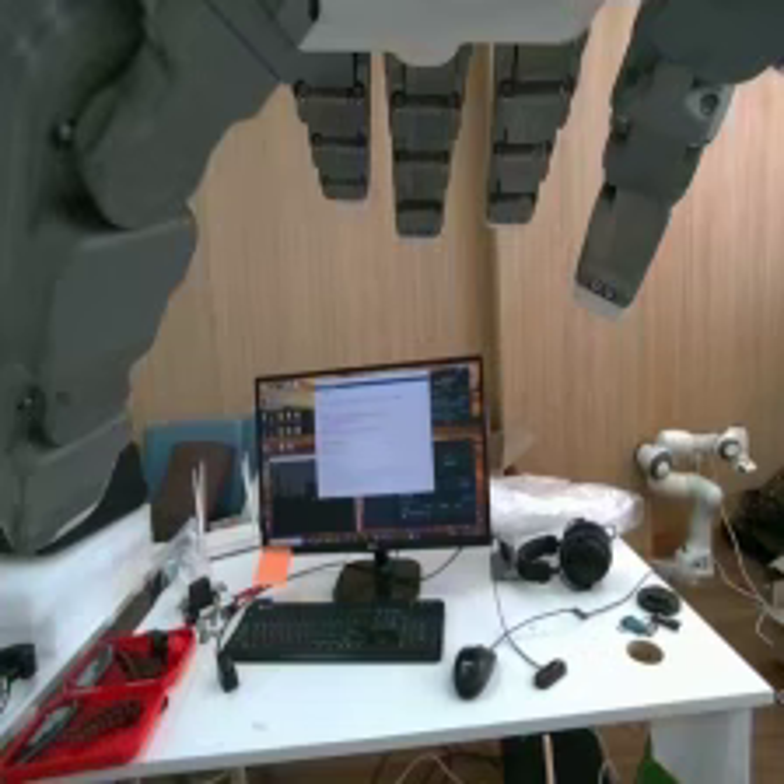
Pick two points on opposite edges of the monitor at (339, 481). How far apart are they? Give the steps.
Actual span ≈ 53.4 cm
Edges: (259, 485), (489, 474)
Apparent span = √((489 - 259)² + (485 - 474)²) = 230 px
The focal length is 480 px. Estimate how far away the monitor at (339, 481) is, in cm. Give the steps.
Depth = focal length × actual span / apparent span = 480 × 53.4 / 230 = 111.4 cm
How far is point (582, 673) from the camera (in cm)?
81.6
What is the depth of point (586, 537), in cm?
103.8
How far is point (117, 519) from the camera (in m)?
1.21
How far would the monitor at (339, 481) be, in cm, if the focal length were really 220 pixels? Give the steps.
Depth = focal length × actual span / apparent span = 220 × 53.4 / 230 = 51.1 cm
